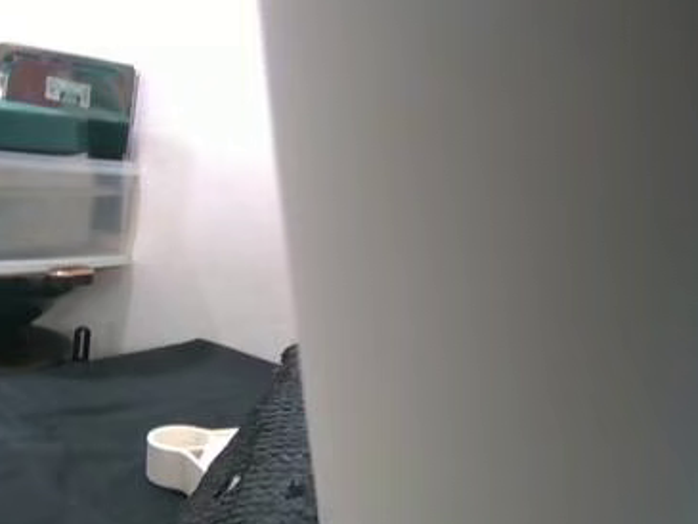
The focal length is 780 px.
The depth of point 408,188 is 51 mm.
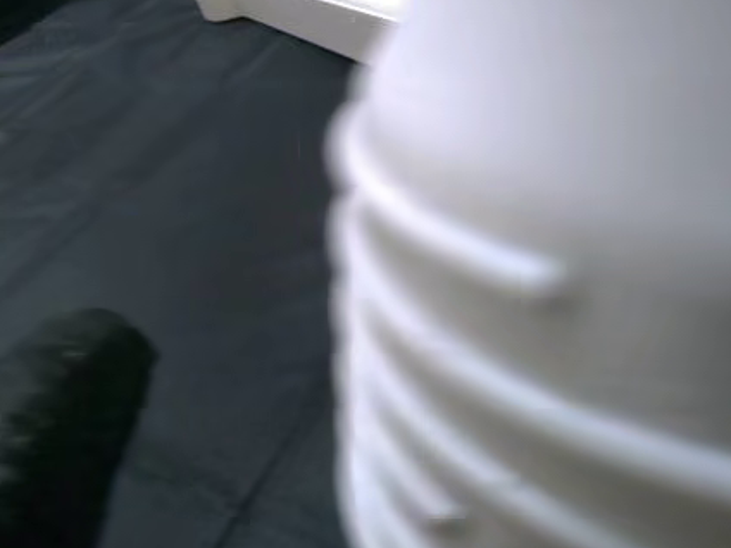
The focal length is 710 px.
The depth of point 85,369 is 85 mm.
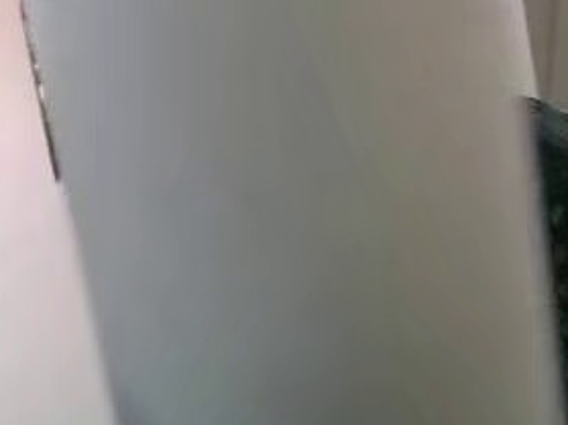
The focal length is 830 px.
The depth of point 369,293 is 66 mm.
